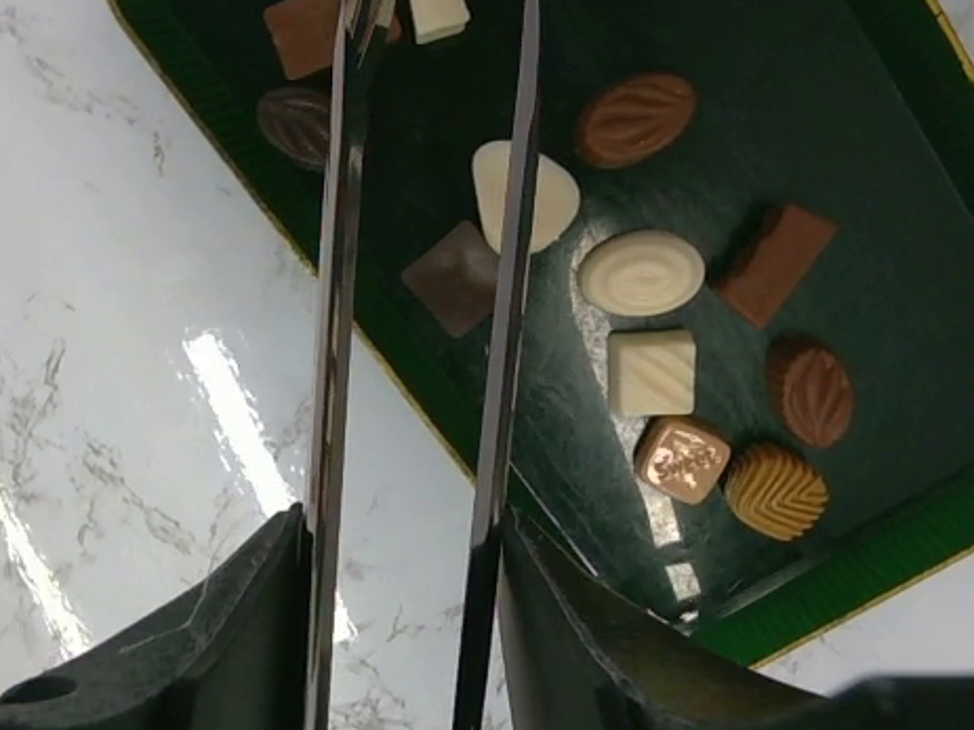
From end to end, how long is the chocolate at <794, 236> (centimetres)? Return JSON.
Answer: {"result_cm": 3.4}
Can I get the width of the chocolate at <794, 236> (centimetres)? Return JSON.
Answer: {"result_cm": 1.7}
